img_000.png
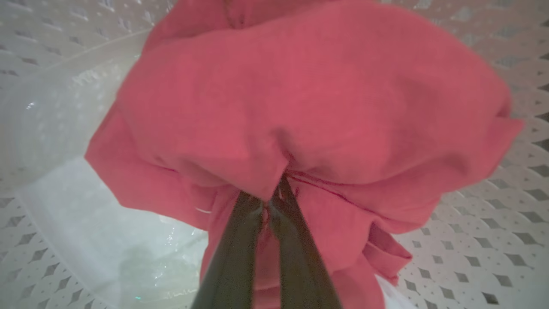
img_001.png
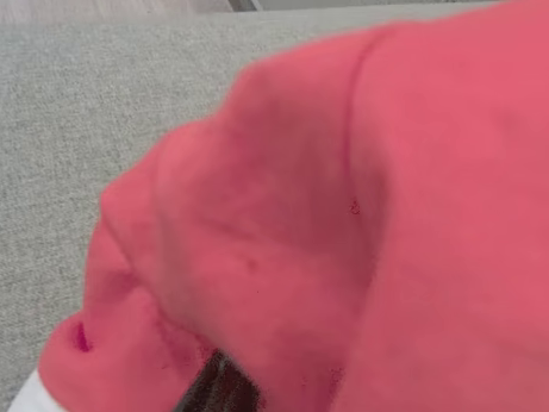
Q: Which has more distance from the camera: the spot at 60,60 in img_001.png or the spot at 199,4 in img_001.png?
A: The spot at 199,4 in img_001.png is farther.
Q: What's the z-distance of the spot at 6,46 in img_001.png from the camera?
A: Its depth is about 275 mm.
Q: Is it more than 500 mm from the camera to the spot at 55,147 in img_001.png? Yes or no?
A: no
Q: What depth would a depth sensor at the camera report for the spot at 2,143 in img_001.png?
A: It's roughly 224 mm from the lens.
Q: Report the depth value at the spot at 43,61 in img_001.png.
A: About 266 mm from the camera.
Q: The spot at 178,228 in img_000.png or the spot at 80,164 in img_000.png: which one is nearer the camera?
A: It looks like the spot at 80,164 in img_000.png is nearer.
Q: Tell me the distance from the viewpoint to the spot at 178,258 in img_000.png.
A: 162 mm from the camera.
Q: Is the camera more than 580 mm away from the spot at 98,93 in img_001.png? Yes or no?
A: no
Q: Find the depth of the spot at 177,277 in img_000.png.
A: Approximately 165 mm.
